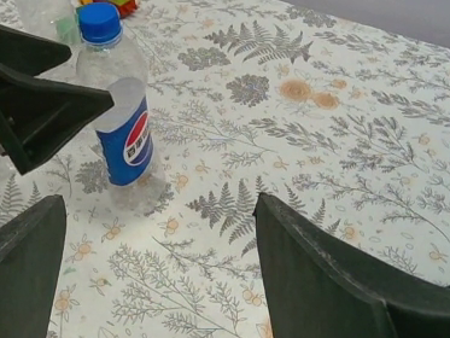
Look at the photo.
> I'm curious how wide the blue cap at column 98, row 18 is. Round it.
Something like 3 centimeters.
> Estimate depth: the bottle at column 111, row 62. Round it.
That's 37 centimeters.
